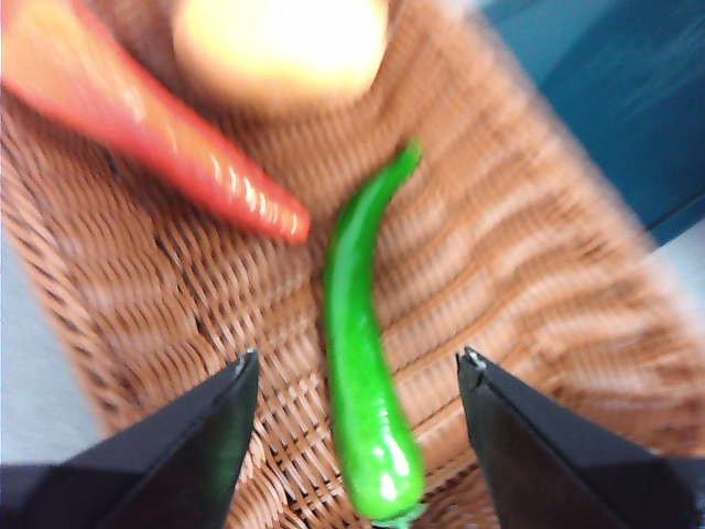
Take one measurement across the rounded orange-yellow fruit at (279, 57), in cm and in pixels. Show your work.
True span ≈ 9.0 cm
Edges: (177, 57), (382, 57)
Span in the image = 382 − 177 = 205 px
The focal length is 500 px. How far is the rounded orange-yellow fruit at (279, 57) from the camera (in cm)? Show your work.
Distance = focal length × true span ÷ span in the image = 500 × 9.0 ÷ 205 = 22.0 cm
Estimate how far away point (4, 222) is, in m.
0.19
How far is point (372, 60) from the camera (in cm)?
23.0
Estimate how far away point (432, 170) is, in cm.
24.3
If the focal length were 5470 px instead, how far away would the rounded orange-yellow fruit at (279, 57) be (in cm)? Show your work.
Distance = focal length × true span ÷ span in the image = 5470 × 9.0 ÷ 205 = 240.1 cm
